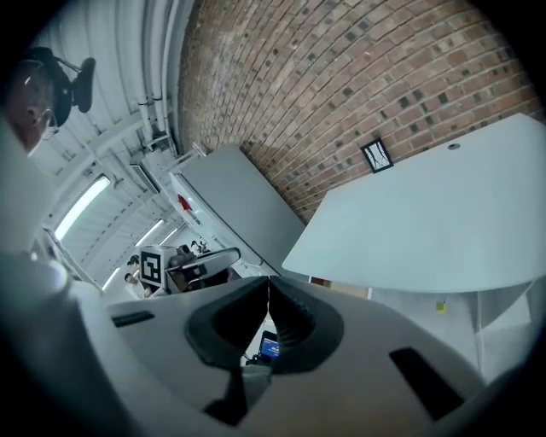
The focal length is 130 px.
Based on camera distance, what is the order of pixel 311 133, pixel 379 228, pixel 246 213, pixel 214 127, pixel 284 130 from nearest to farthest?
pixel 379 228, pixel 311 133, pixel 284 130, pixel 246 213, pixel 214 127

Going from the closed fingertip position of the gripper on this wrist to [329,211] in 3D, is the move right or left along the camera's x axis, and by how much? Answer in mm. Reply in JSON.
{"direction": "right", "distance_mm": 315}

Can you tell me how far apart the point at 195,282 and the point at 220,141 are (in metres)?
1.329

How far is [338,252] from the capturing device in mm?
395

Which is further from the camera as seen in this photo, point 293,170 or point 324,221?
point 293,170

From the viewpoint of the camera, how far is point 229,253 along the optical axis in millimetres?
220

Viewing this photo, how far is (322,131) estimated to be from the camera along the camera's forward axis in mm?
609

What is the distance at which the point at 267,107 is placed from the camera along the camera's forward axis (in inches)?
26.44

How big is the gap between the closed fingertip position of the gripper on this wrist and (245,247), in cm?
78.3

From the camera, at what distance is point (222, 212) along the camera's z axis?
0.815 meters

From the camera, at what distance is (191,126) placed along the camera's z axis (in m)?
1.241

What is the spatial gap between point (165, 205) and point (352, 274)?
507.5cm

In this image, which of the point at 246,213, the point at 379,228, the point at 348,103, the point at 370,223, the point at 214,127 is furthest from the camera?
the point at 214,127

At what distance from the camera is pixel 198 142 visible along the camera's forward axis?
1.389 meters

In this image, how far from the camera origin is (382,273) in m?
0.231

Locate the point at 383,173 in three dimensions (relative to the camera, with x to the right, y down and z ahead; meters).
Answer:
(0.549, -0.200, 0.497)

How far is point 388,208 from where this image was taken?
1.144 feet

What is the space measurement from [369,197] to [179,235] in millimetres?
5844

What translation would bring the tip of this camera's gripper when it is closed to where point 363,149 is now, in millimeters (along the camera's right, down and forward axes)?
(477, -381, 424)

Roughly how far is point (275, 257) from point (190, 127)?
1.763m

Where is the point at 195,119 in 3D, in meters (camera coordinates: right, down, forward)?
(-0.824, -1.049, 1.105)

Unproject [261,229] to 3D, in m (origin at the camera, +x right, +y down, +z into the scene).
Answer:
(-0.069, 0.106, 0.934)

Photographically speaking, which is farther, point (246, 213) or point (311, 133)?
point (246, 213)

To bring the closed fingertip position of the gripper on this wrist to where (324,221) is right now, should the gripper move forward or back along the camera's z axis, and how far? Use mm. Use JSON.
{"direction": "forward", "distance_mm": 495}

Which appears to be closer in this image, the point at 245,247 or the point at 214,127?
the point at 245,247

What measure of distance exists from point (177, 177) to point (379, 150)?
1145mm

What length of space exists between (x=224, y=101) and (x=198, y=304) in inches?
48.15
